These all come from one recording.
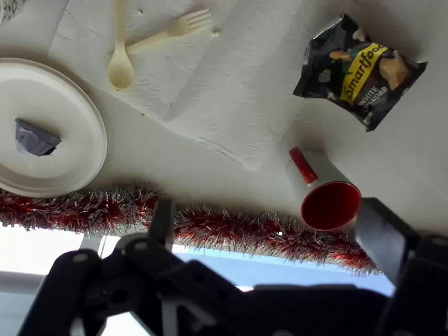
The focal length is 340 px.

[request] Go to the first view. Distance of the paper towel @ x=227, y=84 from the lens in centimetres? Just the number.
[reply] 50.2
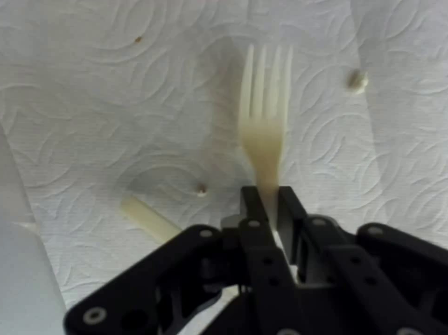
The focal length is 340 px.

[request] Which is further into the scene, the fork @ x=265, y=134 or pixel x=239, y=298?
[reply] fork @ x=265, y=134
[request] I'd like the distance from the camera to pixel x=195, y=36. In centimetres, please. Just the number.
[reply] 16.4
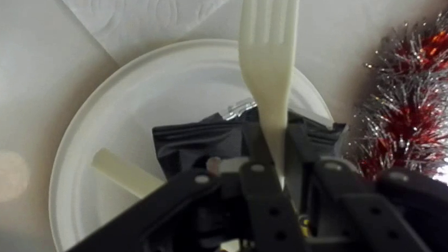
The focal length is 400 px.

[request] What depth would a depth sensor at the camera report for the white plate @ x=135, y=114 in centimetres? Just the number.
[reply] 27.7
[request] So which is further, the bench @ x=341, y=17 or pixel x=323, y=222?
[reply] bench @ x=341, y=17
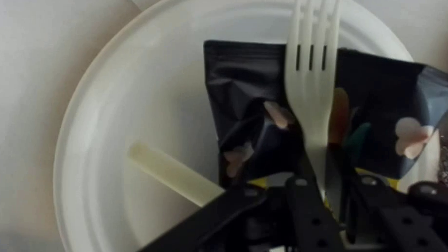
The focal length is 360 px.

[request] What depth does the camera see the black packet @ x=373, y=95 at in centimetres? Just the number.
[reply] 14.4
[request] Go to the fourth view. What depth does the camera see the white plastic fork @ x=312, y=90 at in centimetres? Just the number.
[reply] 15.5
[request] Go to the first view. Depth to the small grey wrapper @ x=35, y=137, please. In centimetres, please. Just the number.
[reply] 49.7
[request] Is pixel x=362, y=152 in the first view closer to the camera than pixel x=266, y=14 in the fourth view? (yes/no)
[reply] No
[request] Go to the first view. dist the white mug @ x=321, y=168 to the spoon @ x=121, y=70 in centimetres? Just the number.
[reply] 32.3
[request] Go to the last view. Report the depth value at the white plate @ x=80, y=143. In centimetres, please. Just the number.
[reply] 18.3
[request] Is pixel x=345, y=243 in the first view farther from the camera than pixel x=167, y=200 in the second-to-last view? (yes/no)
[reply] Yes
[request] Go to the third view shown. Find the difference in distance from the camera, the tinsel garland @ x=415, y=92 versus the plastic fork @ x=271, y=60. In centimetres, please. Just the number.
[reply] 14.3
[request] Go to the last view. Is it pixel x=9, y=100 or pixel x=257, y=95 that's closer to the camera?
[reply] pixel x=257, y=95
